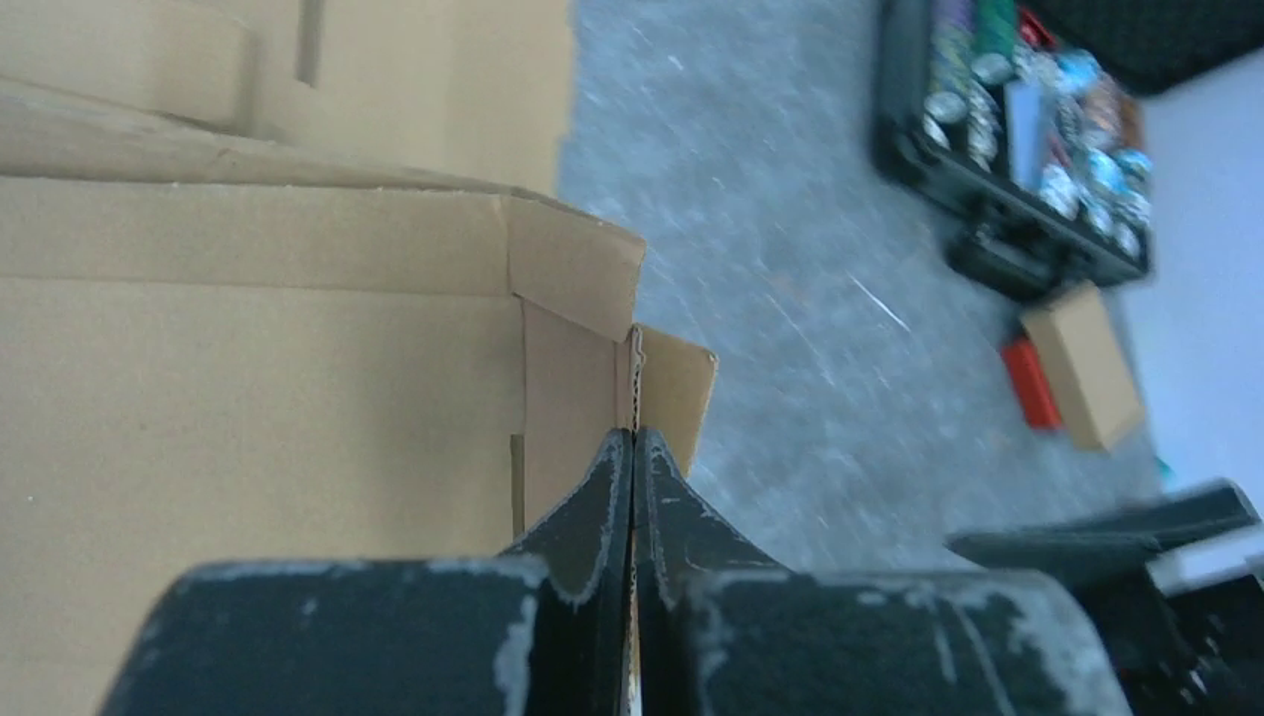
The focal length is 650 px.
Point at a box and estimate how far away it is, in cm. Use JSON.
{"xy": [1067, 324], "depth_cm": 55.6}
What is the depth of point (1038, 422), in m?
0.582
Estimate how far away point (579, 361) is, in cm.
18.7
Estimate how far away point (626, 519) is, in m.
0.095
